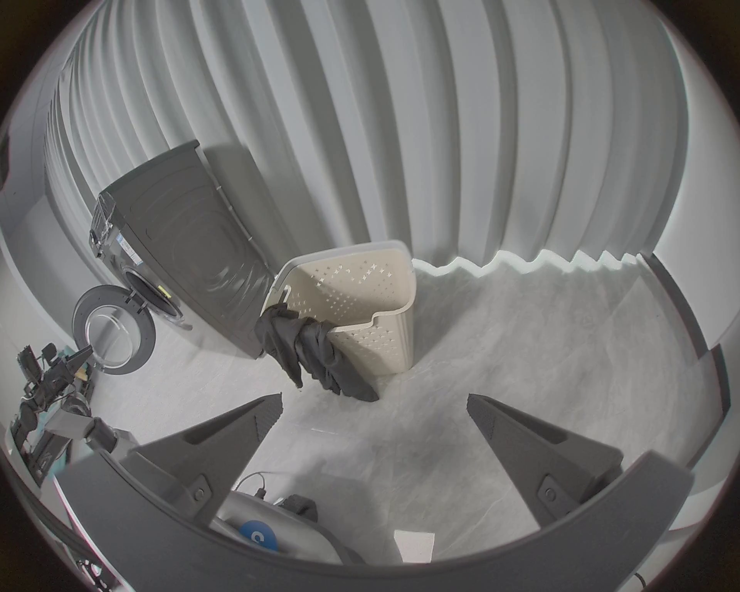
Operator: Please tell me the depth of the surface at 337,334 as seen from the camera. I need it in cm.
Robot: 43.3 cm
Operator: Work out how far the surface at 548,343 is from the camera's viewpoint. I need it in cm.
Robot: 56.0 cm
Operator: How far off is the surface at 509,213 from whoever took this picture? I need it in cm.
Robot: 72.5 cm
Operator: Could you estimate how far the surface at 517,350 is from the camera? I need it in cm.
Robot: 58.5 cm
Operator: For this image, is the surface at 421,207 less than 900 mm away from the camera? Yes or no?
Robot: Yes
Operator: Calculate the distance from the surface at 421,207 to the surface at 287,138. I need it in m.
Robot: 0.593 m
